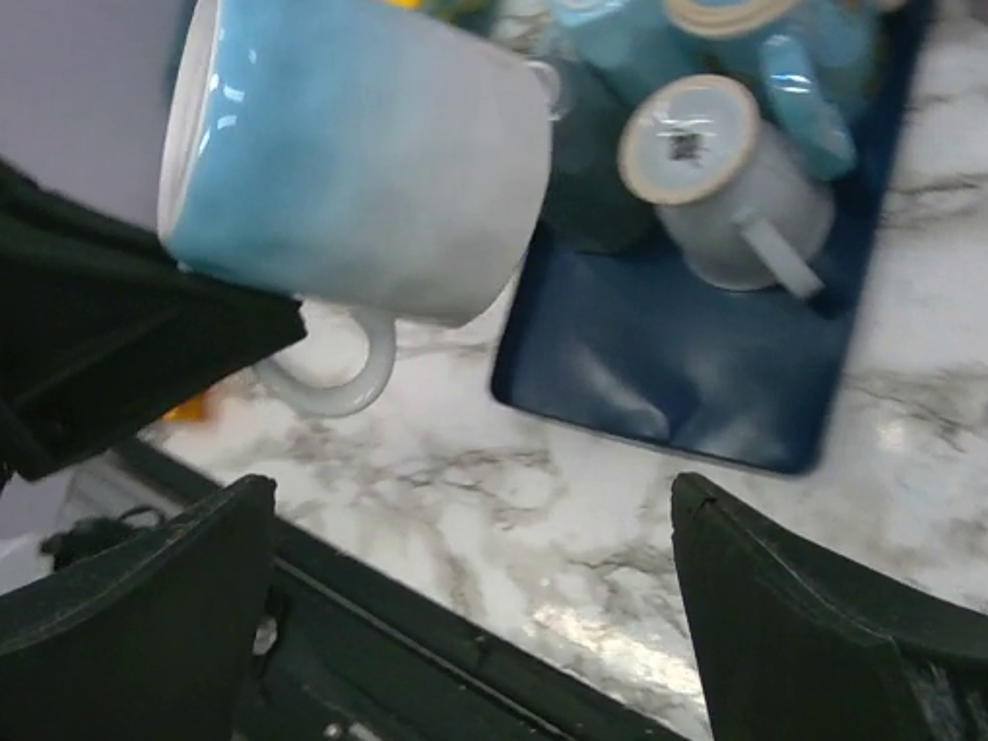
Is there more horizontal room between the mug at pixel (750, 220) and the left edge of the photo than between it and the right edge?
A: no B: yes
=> B
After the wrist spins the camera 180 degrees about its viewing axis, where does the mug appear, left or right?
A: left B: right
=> A
